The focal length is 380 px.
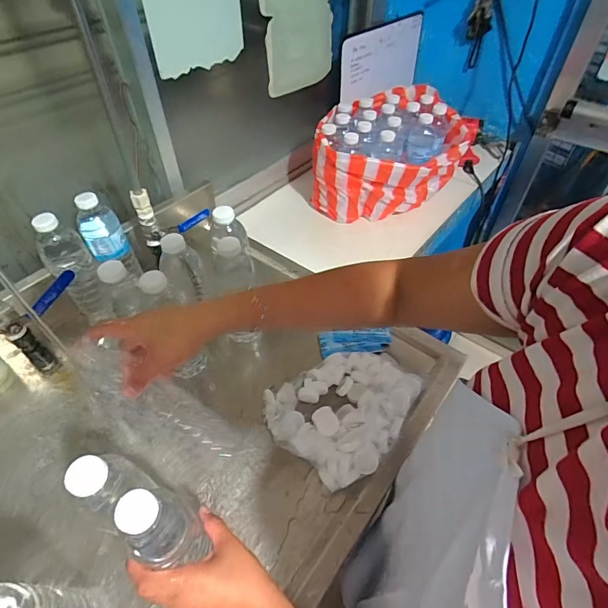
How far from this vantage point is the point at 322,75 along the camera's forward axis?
977mm

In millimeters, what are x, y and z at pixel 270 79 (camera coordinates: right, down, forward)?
(-77, -516, 871)

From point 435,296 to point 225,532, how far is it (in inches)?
12.67

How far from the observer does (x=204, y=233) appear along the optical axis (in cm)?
85.1

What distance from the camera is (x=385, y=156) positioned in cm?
84.5

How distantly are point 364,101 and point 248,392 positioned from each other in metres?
0.74

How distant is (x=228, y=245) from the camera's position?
50.6 cm

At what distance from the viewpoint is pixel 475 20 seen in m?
1.05

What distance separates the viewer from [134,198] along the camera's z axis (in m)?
0.59

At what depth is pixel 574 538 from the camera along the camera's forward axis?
193 millimetres

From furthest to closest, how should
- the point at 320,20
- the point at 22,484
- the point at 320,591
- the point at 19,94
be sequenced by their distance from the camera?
the point at 320,20 > the point at 19,94 > the point at 22,484 > the point at 320,591

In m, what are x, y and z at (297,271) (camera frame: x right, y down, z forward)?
(-0.014, -0.067, 0.775)

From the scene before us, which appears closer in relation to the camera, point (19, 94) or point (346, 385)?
point (346, 385)

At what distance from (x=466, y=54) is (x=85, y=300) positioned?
1.23m

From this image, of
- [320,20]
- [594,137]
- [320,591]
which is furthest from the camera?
[594,137]

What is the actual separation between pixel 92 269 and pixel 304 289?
0.40m

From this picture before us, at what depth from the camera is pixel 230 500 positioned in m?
0.49

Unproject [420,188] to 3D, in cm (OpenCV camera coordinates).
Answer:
(27.1, -26.8, 88.1)

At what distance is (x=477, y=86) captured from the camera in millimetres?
1168

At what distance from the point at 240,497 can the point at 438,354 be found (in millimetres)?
376

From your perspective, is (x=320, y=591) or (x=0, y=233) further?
(x=0, y=233)

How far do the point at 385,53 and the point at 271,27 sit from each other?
18.18 inches
